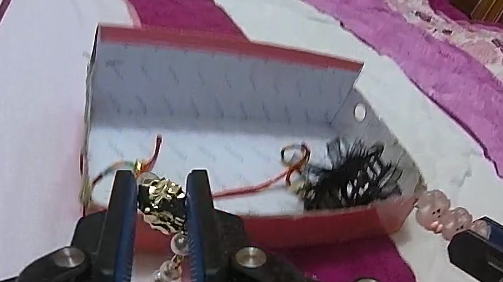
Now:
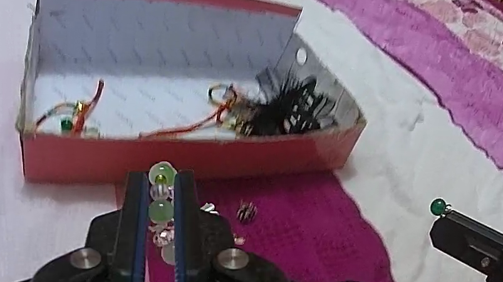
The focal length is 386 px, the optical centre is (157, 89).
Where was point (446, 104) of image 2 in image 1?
[491, 154]
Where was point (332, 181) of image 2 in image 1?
[390, 246]
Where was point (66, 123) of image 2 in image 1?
hidden
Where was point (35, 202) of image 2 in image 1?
hidden
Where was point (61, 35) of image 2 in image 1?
[117, 85]
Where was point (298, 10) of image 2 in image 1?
[359, 65]
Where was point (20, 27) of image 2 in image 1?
[70, 70]
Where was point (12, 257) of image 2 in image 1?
out of view
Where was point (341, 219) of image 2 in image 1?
out of view
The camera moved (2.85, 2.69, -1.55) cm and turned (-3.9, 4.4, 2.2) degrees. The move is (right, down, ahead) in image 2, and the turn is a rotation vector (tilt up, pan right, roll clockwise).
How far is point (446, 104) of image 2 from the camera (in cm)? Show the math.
Same point in image 1: (491, 154)
Lens distortion: too large to triangulate
Depth by eye ≈ 44.1 cm
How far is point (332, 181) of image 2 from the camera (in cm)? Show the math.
Same point in image 1: (390, 246)
Lens distortion: too large to triangulate
Depth by eye ≈ 29.2 cm
